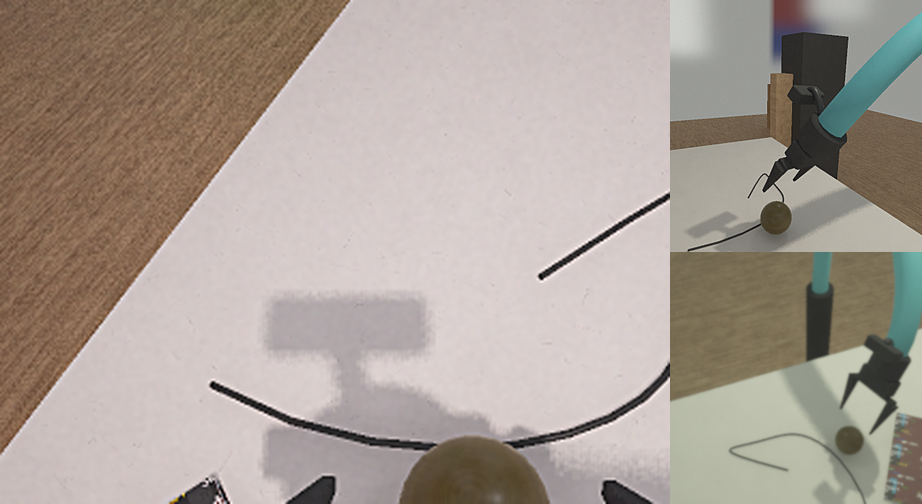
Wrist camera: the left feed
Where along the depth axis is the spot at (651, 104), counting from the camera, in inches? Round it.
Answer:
~15 in
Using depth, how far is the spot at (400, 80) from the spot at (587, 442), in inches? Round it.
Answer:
~13 in
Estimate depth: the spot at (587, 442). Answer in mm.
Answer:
~255 mm
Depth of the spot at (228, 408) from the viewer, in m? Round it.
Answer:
~0.33 m
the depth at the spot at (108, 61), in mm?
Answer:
~2198 mm
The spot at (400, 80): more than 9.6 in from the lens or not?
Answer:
yes
